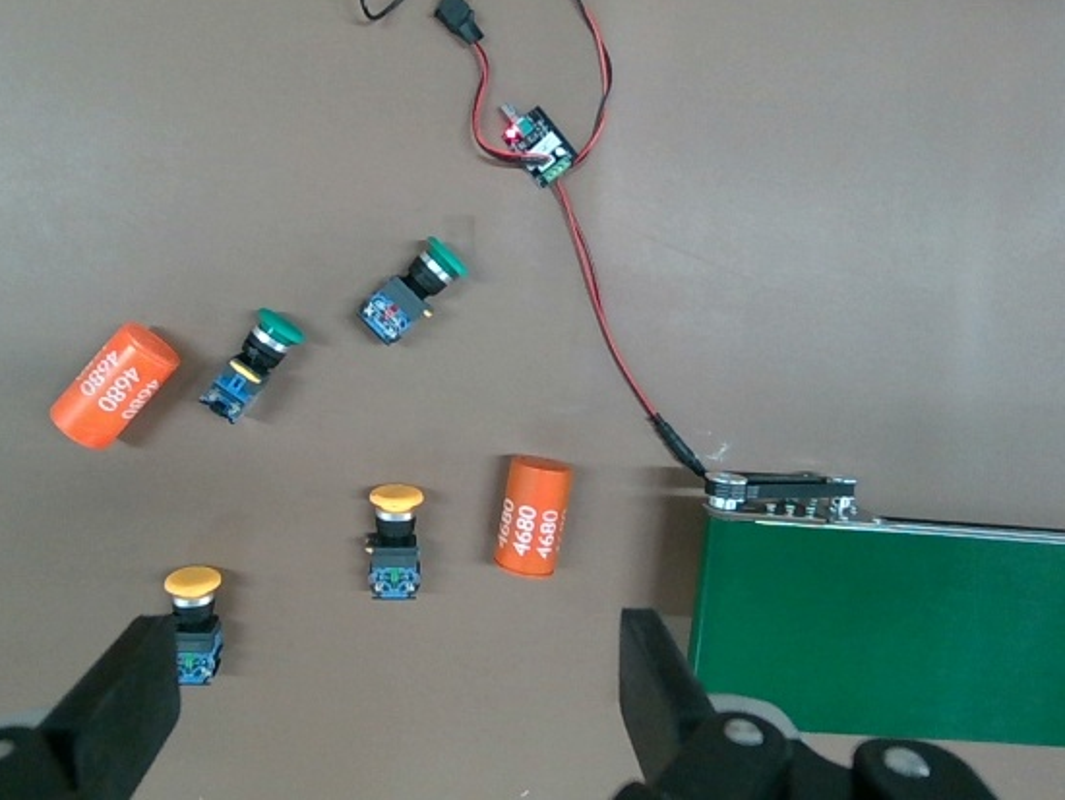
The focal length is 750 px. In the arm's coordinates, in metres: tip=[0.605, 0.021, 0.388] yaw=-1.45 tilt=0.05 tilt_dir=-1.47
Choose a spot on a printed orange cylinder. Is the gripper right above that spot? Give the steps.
Printed orange cylinder: at (117, 384)
Going straight down, the gripper lands at: (409, 380)
Gap right in the image ≈ -0.197 m
Gap up in the image ≈ 0.009 m
Image right, in the arm's axes = (cos(yaw), sin(yaw)) = (cos(-1.45), sin(-1.45)) = (0.121, -0.993)
Image up, in the arm's axes = (-sin(yaw), cos(yaw)) = (0.993, 0.121)
Move = gap right × image right + gap up × image up = -0.197 × (0.121, -0.993) + 0.009 × (0.993, 0.121) = (-0.015, 0.197) m
Goal = tip + move = (0.605, 0.021) + (-0.015, 0.197) = (0.590, 0.218) m
Length of the move = √((-0.015)² + 0.197²) = 0.198 m
Lined up (within 0.02 m)? 0.198 ≥ 0.02, so no
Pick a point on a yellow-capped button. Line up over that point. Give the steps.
Yellow-capped button: at (392, 498)
Going straight down, the gripper lands at: (409, 380)
Gap right in the image ≈ -0.015 m
Gap up in the image ≈ -0.081 m
Image right, in the arm's axes = (cos(yaw), sin(yaw)) = (cos(-1.45), sin(-1.45)) = (0.121, -0.993)
Image up, in the arm's axes = (-sin(yaw), cos(yaw)) = (0.993, 0.121)
Move = gap right × image right + gap up × image up = -0.015 × (0.121, -0.993) + (-0.081) × (0.993, 0.121) = (-0.082, 0.005) m
Goal = tip + move = (0.605, 0.021) + (-0.082, 0.005) = (0.523, 0.026) m
Length of the move = √((-0.082)² + 0.005²) = 0.082 m
Lined up before the move (within 0.02 m)? 0.082 ≥ 0.02, so no
